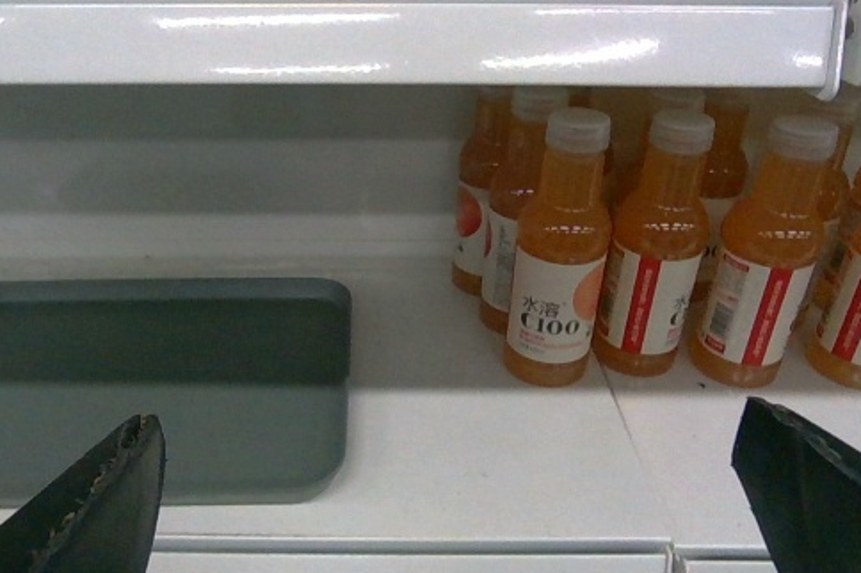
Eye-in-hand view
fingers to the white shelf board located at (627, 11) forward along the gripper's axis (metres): 0.187
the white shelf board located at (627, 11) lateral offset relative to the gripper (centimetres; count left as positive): -7.4
